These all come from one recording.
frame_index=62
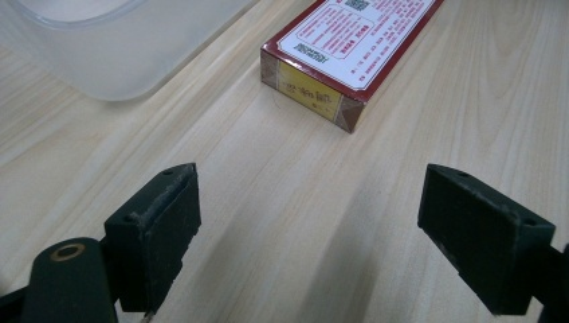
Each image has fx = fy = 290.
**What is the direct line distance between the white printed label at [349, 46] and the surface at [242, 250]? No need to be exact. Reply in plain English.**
A straight line from the white printed label at [349, 46] to the surface at [242, 250] would be 11 centimetres long.

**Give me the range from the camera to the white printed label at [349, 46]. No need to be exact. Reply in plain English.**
Looking through the camera, the white printed label at [349, 46] is about 15 centimetres away.

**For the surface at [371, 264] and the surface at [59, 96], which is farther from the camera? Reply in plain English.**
Depth comparison of the surface at [371, 264] and the surface at [59, 96]: the farther is the surface at [59, 96].

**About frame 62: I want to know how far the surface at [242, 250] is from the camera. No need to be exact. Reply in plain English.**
The surface at [242, 250] appears at a camera distance of 12 centimetres.

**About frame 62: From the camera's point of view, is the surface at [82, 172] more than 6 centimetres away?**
Yep.

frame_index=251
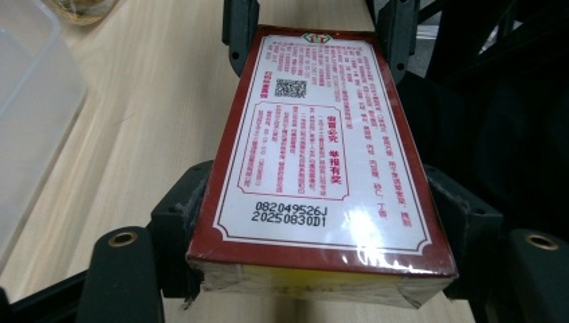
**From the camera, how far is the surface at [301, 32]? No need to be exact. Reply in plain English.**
From where the picture was taken, the surface at [301, 32] is about 13 centimetres away.

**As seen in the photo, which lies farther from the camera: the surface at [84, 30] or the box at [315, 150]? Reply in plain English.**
Ranking the surface at [84, 30] and the box at [315, 150] by depth, the farther comes out as the surface at [84, 30].

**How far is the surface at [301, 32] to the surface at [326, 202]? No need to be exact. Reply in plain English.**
The straight-line distance between the surface at [301, 32] and the surface at [326, 202] is 9 centimetres.

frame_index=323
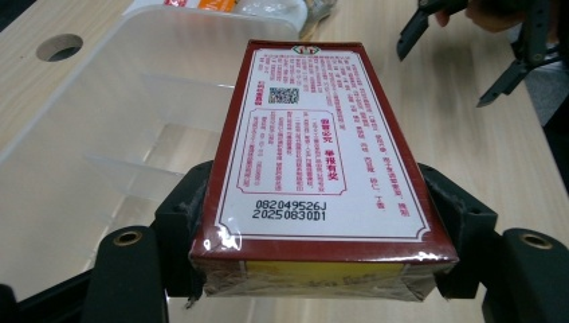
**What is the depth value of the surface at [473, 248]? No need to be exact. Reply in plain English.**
The surface at [473, 248] sits 7 centimetres from the camera.

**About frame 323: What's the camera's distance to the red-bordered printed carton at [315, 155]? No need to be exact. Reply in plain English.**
The red-bordered printed carton at [315, 155] appears at a camera distance of 9 centimetres.

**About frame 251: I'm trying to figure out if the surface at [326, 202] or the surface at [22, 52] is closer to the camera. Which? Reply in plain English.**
Of the surface at [326, 202] and the surface at [22, 52], the lower depth value goes to the surface at [326, 202].

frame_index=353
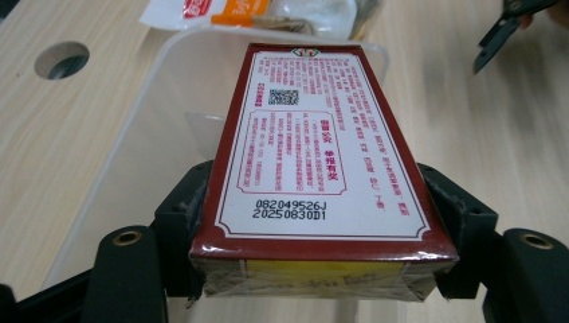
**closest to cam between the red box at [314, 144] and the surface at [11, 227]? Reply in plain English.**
When the red box at [314, 144] and the surface at [11, 227] are compared by distance to the camera, the closer is the red box at [314, 144].

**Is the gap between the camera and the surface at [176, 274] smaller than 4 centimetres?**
Nope.

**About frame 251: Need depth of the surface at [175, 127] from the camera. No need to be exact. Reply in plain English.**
Relative to the camera, the surface at [175, 127] sits at a depth of 20 centimetres.

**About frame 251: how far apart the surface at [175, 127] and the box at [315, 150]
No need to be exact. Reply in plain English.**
The box at [315, 150] lies at a distance from the surface at [175, 127] of about 14 centimetres.

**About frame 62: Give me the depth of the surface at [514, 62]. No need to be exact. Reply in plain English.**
The depth of the surface at [514, 62] is 19 centimetres.

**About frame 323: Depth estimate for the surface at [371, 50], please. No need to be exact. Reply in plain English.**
The depth of the surface at [371, 50] is 33 centimetres.

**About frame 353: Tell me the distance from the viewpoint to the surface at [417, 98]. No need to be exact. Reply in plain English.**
From the lens, the surface at [417, 98] is about 26 centimetres away.

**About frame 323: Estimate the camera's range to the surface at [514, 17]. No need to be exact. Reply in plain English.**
Looking through the camera, the surface at [514, 17] is about 25 centimetres away.

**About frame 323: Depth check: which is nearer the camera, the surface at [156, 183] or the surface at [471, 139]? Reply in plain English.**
Of the surface at [156, 183] and the surface at [471, 139], the one in front from the camera's view is the surface at [156, 183].

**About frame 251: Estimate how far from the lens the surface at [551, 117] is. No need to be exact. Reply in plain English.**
The surface at [551, 117] is at a depth of 22 centimetres.

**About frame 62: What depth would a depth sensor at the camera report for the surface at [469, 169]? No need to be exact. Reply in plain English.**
Seen from the camera, the surface at [469, 169] lies at a depth of 14 centimetres.

